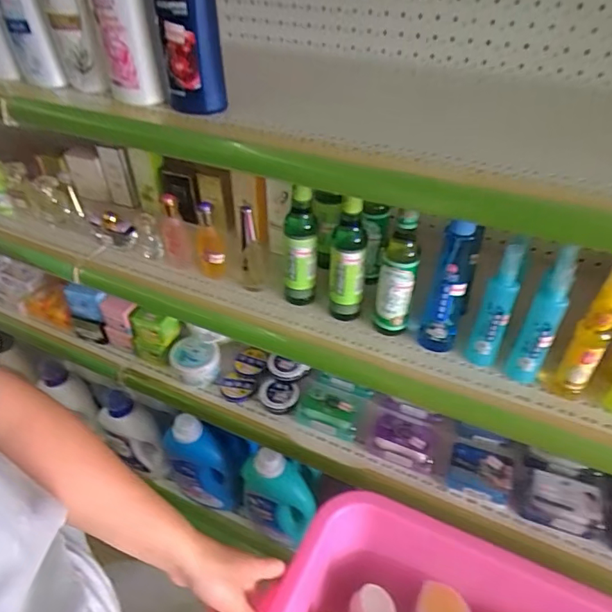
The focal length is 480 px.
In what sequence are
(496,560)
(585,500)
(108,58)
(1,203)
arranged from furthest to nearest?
(1,203) → (585,500) → (108,58) → (496,560)

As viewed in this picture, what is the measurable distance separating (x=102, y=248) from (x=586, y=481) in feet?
3.028

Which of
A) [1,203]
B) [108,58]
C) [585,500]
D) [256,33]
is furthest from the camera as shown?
[1,203]

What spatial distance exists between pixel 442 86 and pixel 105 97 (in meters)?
0.521

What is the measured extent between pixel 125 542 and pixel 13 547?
192mm

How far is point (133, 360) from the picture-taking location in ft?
3.453

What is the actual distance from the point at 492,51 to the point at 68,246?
0.809m

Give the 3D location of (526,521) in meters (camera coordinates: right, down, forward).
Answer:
(0.352, 0.344, 0.763)

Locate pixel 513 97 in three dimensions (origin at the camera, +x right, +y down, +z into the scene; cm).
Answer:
(32.4, -32.6, 74.4)

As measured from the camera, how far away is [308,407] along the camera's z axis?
88.4cm

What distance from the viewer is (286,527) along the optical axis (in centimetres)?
104.8

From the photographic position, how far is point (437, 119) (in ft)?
2.884

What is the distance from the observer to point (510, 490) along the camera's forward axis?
763mm

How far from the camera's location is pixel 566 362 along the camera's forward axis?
58.3 centimetres

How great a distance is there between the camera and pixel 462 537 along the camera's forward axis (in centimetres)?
54.0

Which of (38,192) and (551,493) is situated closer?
(551,493)

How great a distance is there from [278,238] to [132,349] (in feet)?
1.445

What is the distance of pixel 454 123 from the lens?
2.856 feet

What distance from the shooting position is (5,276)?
3.852 ft

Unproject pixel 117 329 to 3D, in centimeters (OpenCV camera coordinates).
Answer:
(-40.6, 5.0, 102.4)

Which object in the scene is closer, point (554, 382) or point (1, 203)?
point (554, 382)

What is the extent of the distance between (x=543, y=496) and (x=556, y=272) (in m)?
0.417

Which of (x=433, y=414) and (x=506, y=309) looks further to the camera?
(x=433, y=414)
